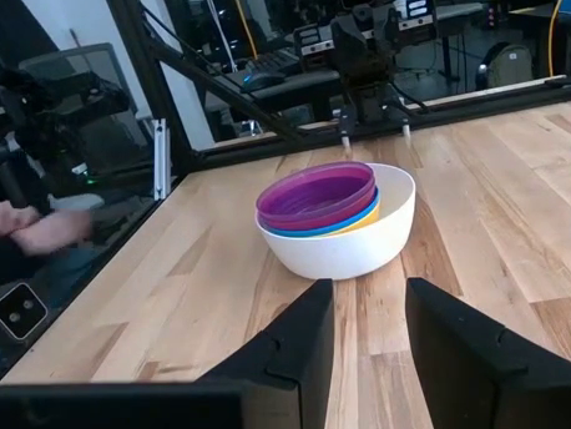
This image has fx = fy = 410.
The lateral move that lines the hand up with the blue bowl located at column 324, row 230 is 0.02 m to the left.
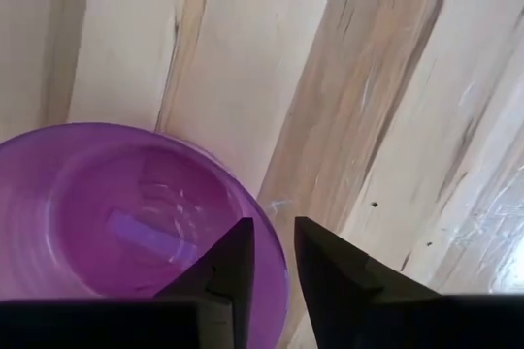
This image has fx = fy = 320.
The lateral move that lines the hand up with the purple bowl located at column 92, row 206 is 0.08 m to the left.
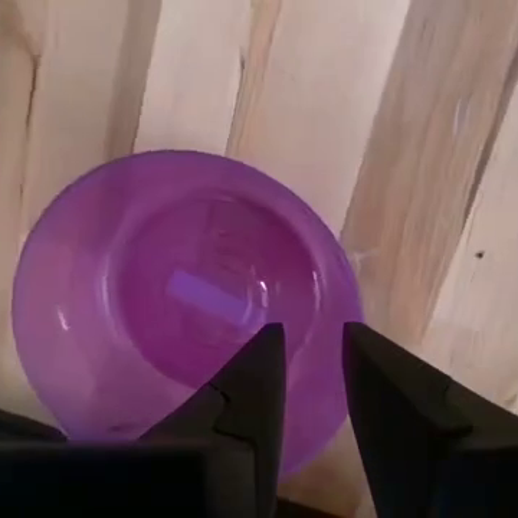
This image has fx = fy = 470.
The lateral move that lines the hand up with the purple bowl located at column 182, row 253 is 0.05 m to the left.
